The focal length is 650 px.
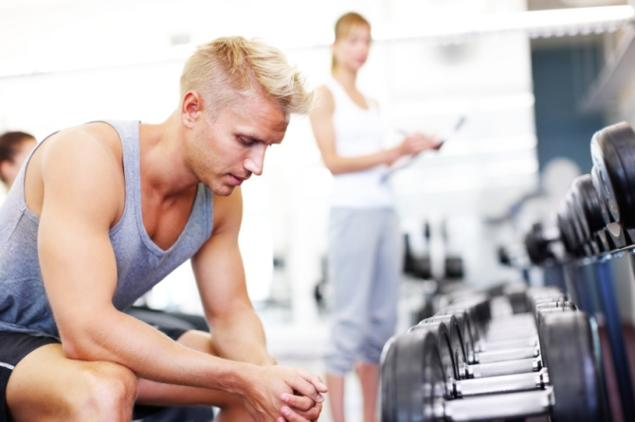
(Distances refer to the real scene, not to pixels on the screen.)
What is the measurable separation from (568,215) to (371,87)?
3.91m

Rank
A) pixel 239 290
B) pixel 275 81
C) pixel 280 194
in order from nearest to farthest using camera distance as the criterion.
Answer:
pixel 275 81
pixel 239 290
pixel 280 194

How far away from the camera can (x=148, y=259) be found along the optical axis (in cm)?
138

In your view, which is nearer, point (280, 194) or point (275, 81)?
point (275, 81)

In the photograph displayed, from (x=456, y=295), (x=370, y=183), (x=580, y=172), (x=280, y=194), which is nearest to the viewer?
(x=370, y=183)

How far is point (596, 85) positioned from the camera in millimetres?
7766

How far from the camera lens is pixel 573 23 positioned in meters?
3.98

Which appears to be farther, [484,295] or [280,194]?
[280,194]

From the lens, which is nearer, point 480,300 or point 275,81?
point 275,81

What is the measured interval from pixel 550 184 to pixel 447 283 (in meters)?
2.85

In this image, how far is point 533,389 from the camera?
42.2 inches

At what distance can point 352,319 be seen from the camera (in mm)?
2162

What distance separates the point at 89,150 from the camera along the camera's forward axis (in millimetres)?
1223

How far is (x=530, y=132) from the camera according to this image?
7504 mm

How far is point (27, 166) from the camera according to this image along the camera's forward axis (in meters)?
1.33

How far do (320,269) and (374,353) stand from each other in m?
3.99

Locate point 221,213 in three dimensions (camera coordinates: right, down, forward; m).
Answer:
(-0.23, 0.01, 1.55)

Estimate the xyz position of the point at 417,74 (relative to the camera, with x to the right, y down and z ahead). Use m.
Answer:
(1.01, -1.38, 6.62)

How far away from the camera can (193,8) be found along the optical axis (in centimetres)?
495

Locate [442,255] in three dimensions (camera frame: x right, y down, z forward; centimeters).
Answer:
(136, 49, 714)

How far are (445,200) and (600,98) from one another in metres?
2.17

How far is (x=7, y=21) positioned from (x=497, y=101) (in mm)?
4707

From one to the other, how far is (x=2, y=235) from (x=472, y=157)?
663 centimetres
